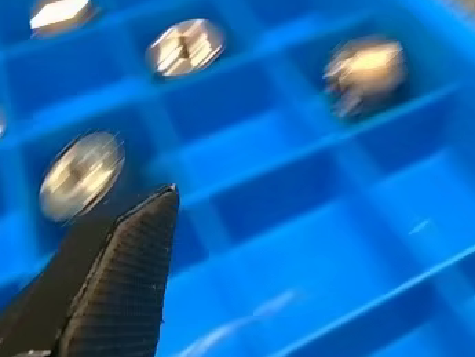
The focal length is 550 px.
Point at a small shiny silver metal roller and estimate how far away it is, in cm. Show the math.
Location: (366, 69)
Edge pixels: (328, 87), (404, 62)
Size in pixels = √((404 − 328)² + (87 − 62)²) = 80 px
Physical size ≈ 3.3 cm
Distance = focal length × physical size / size in pixels = 550 × 3.3 / 80 = 22.7 cm
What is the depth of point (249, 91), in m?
0.237
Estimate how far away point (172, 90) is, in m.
0.218
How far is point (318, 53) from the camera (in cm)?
23.8
